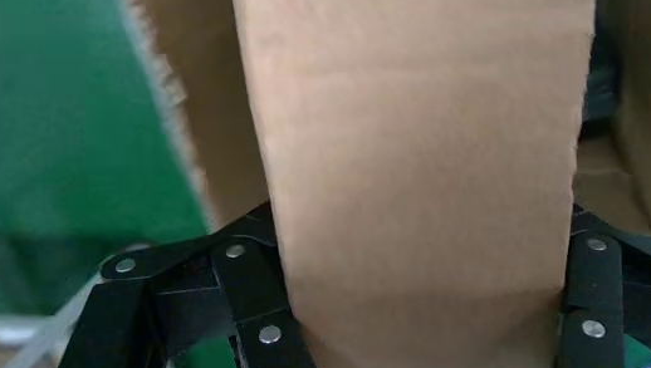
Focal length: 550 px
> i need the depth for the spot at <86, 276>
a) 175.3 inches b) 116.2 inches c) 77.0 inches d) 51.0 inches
d
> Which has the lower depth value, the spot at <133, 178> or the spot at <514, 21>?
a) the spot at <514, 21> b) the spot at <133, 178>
a
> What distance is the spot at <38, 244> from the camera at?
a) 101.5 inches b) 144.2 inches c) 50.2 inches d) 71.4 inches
c
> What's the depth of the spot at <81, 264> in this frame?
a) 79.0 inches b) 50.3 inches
b
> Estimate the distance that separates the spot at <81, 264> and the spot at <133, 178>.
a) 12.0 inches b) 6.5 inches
a
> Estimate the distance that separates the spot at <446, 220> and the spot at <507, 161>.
0.6 inches
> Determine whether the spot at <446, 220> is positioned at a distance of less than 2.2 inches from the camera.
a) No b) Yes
a
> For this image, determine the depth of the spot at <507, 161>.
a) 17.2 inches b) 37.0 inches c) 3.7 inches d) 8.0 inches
c
